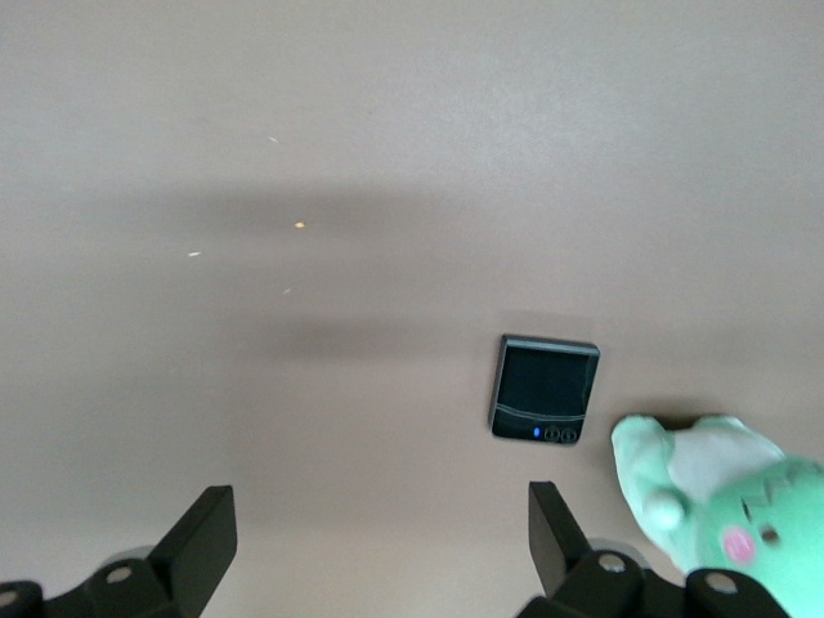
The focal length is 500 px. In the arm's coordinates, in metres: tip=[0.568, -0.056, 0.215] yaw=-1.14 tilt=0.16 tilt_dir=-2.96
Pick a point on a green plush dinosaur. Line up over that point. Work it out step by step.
Green plush dinosaur: pixel (713, 492)
Where the gripper would land: (408, 311)
Error right in the picture ≈ 0.180 m
Error up in the picture ≈ -0.080 m
Picture right, in the arm's axes = (cos(yaw), sin(yaw)) = (cos(-1.14), sin(-1.14)) = (0.418, -0.909)
Picture up, in the arm's axes = (-sin(yaw), cos(yaw)) = (0.909, 0.418)
Move = error right × picture right + error up × picture up = 0.180 × (0.418, -0.909) + (-0.080) × (0.909, 0.418) = (0.003, -0.197) m
Goal = tip + move = (0.568, -0.056) + (0.003, -0.197) = (0.571, -0.253) m
Length of the move = √(0.003² + (-0.197)²) = 0.197 m
Lined up to begin with (within 0.02 m)? 0.197 ≥ 0.02, so no
